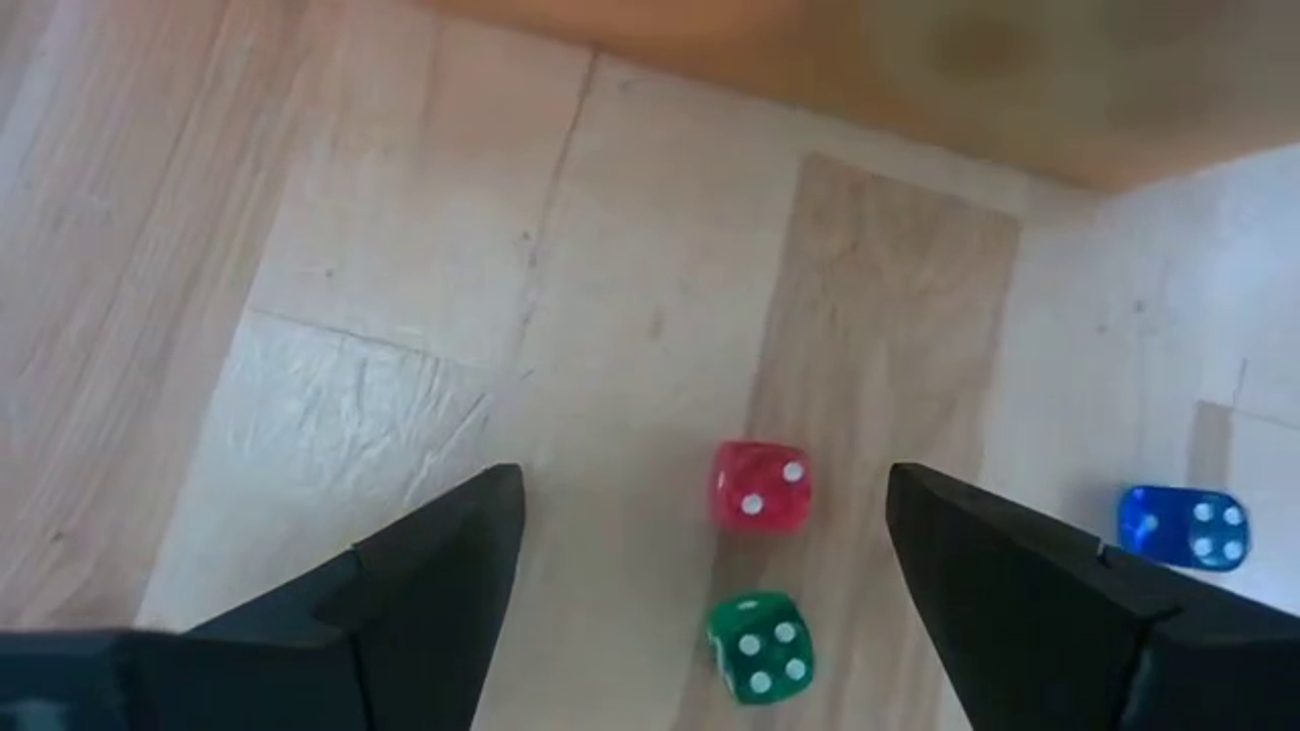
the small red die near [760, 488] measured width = 0.6 in
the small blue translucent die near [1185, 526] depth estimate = 4.5 in
